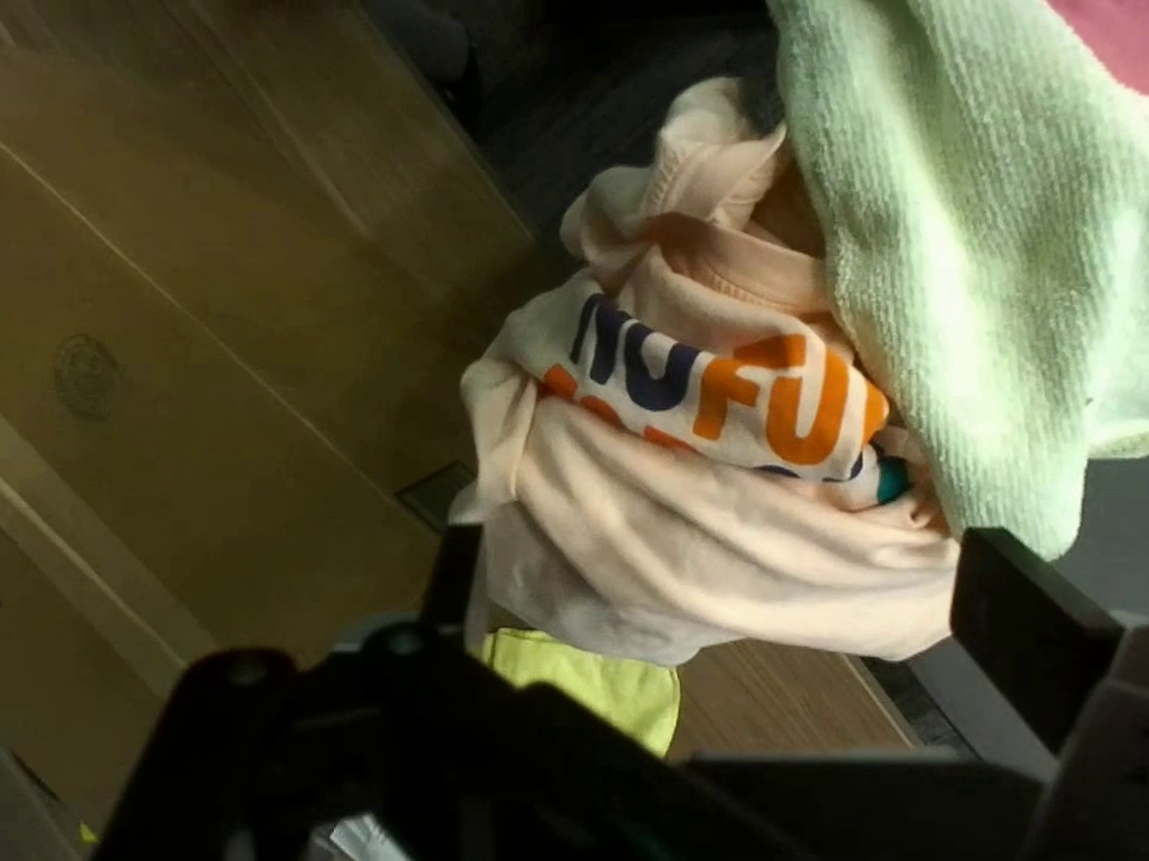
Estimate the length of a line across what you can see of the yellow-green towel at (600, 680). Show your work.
True size ≈ 16.2 cm
Endpoints: (500, 630), (677, 718)
Size in the image = √((677 − 500)² + (718 − 630)²) = 198 px
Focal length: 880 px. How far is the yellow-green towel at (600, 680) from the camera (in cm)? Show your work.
Depth = focal length × true size ÷ size in the image = 880 × 16.2 ÷ 198 = 72.0 cm
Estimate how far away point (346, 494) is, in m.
0.459
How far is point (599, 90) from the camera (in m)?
1.369
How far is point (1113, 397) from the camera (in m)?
0.265
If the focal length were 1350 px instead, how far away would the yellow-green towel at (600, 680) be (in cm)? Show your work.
Depth = focal length × true size ÷ size in the image = 1350 × 16.2 ÷ 198 = 110.5 cm
